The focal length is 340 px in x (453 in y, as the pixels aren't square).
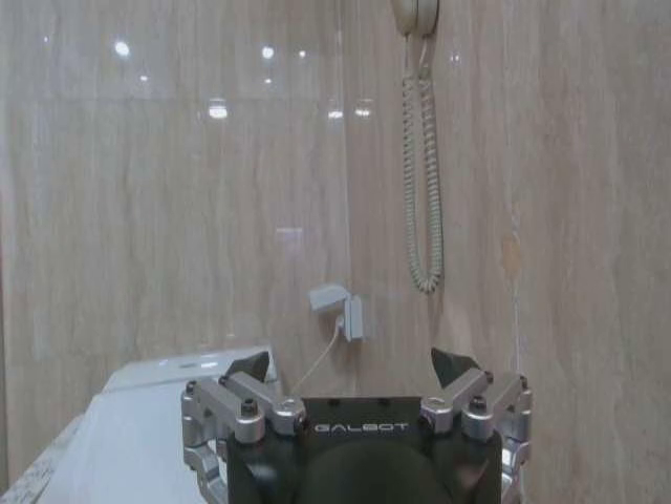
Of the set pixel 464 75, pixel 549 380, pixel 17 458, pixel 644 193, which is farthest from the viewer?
pixel 17 458

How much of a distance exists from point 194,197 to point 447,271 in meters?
0.878

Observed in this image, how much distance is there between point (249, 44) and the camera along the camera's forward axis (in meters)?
1.134

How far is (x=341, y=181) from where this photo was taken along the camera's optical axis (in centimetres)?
116.6

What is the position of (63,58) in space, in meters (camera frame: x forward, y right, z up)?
(1.059, -0.874, 0.480)

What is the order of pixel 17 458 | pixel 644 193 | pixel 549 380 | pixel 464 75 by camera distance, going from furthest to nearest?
pixel 17 458 > pixel 464 75 > pixel 549 380 > pixel 644 193

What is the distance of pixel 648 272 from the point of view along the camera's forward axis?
0.739ft

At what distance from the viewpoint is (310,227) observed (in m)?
1.147

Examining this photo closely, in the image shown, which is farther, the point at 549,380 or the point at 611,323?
the point at 549,380

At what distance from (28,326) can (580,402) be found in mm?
1343

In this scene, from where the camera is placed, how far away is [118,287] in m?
1.047

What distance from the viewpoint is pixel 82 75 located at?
3.475 feet

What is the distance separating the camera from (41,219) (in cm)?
102.7

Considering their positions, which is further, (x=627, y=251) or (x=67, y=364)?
(x=67, y=364)

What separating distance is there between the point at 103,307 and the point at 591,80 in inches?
48.23

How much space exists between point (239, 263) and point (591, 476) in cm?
99.8

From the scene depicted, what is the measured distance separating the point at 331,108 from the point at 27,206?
970mm

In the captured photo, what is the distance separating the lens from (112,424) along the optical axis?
0.705 m

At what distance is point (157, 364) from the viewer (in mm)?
929

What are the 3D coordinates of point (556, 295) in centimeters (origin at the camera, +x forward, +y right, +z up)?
(30.0, 18.9, -2.2)

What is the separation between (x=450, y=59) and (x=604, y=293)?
12.66 inches

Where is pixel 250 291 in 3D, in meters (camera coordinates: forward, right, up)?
(1.111, -0.296, -0.072)

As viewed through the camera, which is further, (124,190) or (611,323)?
(124,190)
